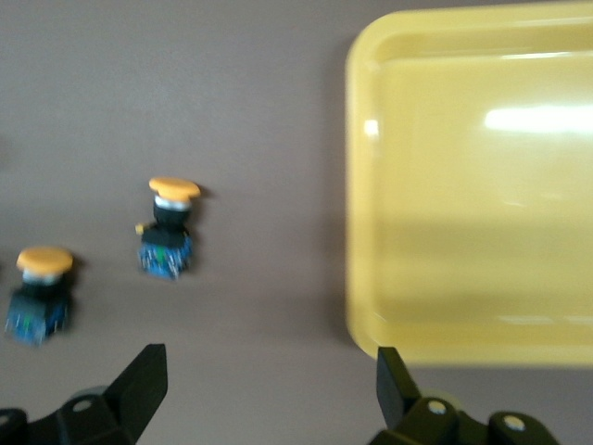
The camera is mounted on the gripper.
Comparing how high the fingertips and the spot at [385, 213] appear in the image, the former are lower.
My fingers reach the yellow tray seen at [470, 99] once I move 14.7 centimeters to the right, 14.3 centimeters up and 13.3 centimeters forward.
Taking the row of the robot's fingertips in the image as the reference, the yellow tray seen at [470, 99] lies above it.
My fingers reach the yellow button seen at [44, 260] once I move 20.6 centimeters to the left, 1.2 centimeters up and 14.5 centimeters forward.
